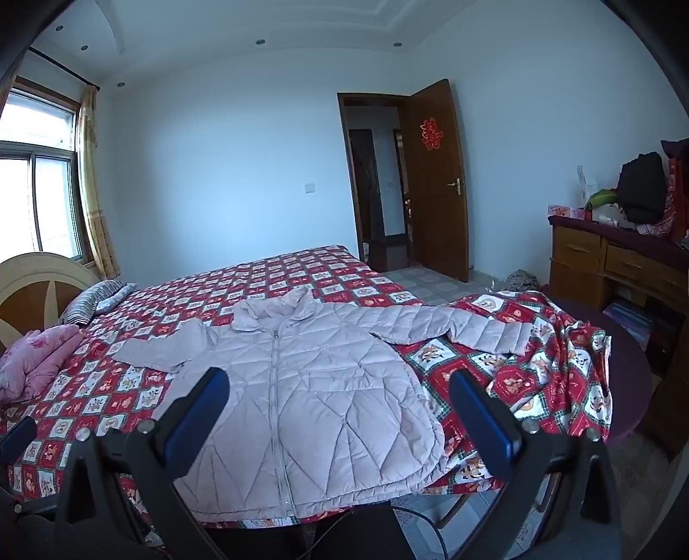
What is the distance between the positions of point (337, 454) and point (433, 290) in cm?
234.7

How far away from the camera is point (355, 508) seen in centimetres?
26.2

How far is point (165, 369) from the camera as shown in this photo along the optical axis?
21.05 inches

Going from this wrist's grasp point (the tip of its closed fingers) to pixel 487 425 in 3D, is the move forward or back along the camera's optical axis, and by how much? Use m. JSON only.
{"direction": "back", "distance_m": 0.045}

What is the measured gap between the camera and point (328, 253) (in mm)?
1528

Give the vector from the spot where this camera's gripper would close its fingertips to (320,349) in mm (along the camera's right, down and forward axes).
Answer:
(-31, 65, 369)

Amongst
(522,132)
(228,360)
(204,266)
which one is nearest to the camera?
(228,360)

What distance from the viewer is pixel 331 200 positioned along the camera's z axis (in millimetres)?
2538

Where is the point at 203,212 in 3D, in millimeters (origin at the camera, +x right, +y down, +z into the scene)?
(-1241, -778, 2184)

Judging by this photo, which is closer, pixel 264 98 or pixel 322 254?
pixel 322 254

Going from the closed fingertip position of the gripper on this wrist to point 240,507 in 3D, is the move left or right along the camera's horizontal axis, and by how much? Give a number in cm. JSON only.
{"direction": "left", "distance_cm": 11.1}

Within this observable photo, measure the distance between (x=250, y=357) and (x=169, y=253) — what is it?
2.251 metres

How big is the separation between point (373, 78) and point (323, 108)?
29.69 inches

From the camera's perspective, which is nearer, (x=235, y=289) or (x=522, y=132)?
(x=235, y=289)

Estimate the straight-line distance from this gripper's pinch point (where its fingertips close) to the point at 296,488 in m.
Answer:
0.230

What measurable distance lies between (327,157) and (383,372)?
248.0 centimetres

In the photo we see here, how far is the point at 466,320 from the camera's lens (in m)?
0.539

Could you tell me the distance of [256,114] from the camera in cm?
203.0

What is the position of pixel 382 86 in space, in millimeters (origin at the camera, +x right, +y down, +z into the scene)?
(516, -2323, 2251)

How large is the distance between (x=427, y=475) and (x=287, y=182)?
2529 mm

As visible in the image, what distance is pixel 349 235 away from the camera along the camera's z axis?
2.714 metres

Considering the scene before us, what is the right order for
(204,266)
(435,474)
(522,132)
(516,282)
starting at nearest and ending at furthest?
(435,474)
(522,132)
(516,282)
(204,266)

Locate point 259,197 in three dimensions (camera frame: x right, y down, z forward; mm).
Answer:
(-718, -925, 2316)

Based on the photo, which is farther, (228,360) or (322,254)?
(322,254)

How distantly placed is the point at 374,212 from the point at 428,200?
5.625ft

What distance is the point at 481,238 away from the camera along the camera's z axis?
2229mm

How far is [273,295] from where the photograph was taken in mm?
979
